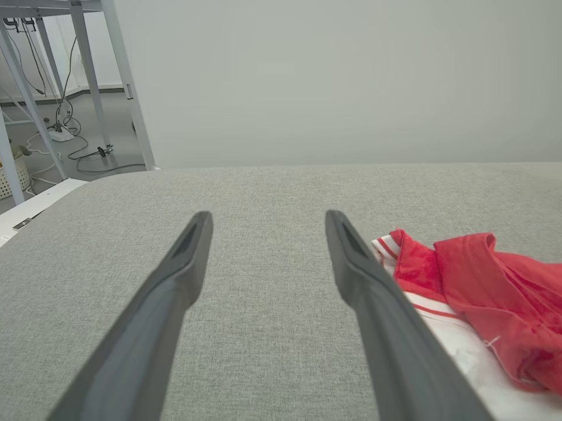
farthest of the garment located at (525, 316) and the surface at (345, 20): surface at (345, 20)
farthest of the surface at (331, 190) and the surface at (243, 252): surface at (331, 190)
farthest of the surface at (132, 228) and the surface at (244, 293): surface at (132, 228)
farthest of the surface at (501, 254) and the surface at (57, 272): surface at (57, 272)
